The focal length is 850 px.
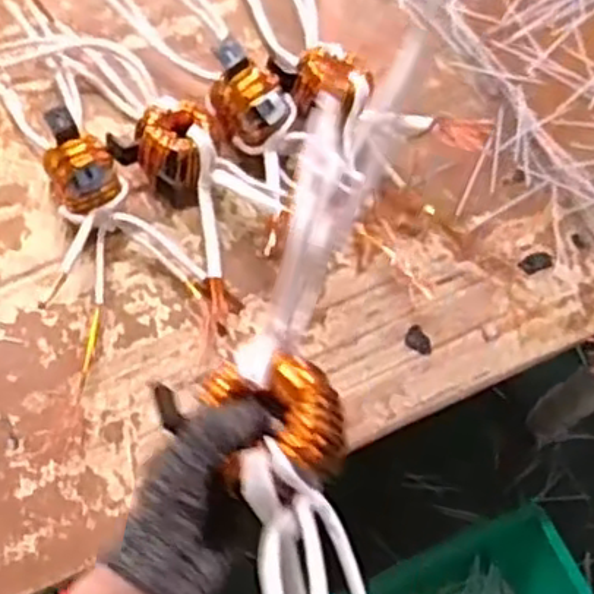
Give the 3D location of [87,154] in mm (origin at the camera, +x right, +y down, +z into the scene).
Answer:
(-207, -136, 855)

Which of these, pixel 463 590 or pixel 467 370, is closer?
pixel 467 370

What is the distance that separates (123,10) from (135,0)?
46mm

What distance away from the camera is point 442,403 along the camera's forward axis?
0.85m

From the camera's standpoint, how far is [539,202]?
37.70 inches

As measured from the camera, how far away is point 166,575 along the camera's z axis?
42.3 cm

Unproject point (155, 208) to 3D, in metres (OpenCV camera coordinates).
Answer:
(-0.151, -0.090, 0.921)

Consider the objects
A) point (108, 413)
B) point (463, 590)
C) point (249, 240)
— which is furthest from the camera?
point (463, 590)

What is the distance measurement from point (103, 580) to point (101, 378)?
425 mm

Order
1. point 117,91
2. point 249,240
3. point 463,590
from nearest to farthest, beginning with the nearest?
1. point 249,240
2. point 117,91
3. point 463,590

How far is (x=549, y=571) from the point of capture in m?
1.18

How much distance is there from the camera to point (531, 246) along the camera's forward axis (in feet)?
3.06

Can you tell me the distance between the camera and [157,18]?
103.0cm

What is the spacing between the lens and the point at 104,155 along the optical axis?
0.86 m

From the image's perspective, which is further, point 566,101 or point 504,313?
point 566,101

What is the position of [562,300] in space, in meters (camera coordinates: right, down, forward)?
(0.271, 0.008, 0.907)

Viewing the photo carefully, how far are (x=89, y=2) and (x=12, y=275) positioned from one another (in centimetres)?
37.2

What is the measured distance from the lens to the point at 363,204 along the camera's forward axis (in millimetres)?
912

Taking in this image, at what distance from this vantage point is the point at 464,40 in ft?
3.45

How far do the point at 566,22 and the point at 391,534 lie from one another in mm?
884

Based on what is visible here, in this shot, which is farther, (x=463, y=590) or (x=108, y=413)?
(x=463, y=590)

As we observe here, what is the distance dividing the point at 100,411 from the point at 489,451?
0.87 meters

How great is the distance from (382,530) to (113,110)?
92.0cm
